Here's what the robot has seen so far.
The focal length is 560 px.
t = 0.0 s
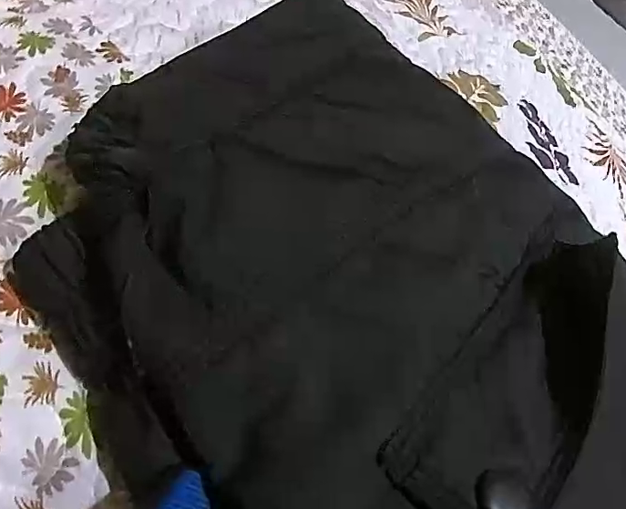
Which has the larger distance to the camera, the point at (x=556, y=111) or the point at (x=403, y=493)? point at (x=556, y=111)
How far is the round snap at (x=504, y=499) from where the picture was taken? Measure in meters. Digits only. 0.128
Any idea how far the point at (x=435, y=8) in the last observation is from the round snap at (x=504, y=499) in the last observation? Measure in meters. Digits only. 0.416
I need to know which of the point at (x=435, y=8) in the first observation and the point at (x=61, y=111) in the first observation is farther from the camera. point at (x=435, y=8) in the first observation
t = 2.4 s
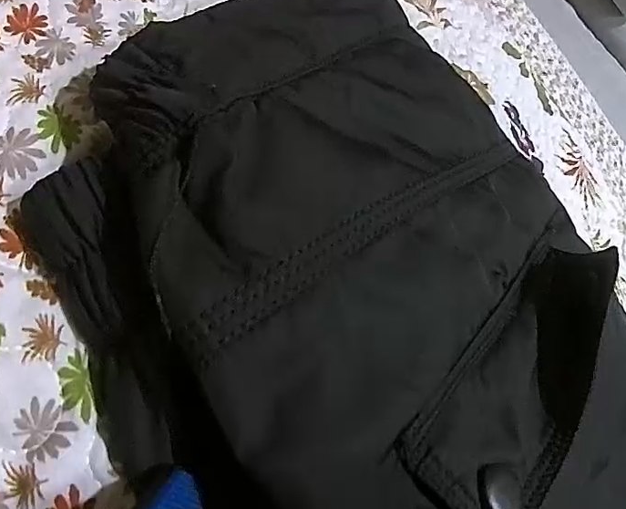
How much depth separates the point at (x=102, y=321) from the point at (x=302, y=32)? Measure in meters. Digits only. 0.043
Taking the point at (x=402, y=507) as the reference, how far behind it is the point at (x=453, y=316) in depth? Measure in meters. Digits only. 0.031
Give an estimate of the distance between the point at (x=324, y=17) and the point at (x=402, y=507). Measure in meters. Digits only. 0.147
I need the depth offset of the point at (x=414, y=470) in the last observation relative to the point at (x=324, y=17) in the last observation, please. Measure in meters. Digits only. -0.051
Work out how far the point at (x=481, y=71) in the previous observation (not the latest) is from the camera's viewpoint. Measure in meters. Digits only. 0.419
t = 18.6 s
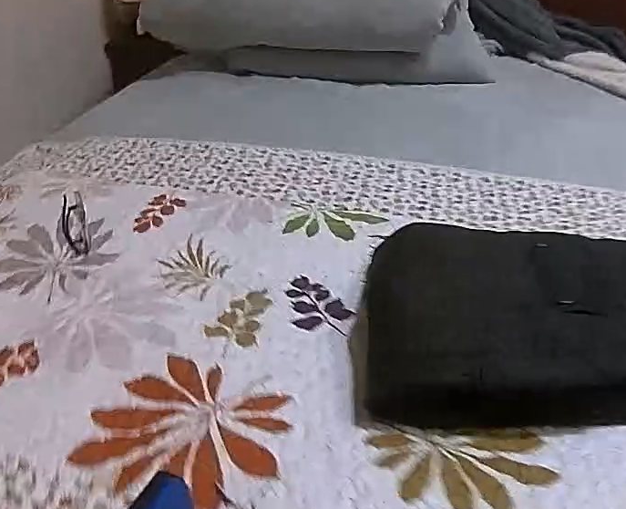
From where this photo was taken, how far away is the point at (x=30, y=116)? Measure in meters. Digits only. 1.570
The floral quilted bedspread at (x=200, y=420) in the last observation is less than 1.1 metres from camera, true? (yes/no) Yes.
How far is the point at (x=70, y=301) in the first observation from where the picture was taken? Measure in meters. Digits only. 0.128
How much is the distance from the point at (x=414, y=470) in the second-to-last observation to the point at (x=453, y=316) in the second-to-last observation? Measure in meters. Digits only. 0.045
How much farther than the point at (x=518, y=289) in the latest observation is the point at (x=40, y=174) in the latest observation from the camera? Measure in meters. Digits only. 0.316
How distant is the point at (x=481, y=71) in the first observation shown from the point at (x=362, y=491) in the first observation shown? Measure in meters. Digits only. 0.382
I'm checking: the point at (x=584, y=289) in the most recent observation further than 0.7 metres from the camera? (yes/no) No.
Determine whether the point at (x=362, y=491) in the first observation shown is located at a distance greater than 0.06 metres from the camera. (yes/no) Yes.
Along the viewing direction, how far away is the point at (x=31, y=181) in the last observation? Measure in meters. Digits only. 0.821
